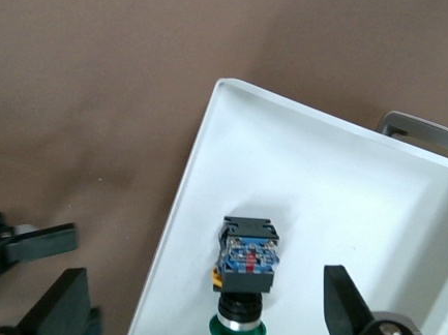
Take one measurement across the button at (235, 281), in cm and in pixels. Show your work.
Actual span ~ 3.7 cm
Opposite edges: (212, 277), (270, 287)
Span in the image = sqrt((270 - 212)**2 + (287 - 277)**2) = 59 px
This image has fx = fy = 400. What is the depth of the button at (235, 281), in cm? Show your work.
Distance from the camera = focal length * actual span / span in the image = 400 * 3.7 / 59 = 25.1 cm
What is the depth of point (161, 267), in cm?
27.1
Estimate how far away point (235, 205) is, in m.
0.27
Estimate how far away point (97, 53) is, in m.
0.31
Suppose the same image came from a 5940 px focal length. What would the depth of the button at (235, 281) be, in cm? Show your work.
Distance from the camera = focal length * actual span / span in the image = 5940 * 3.7 / 59 = 372.5 cm
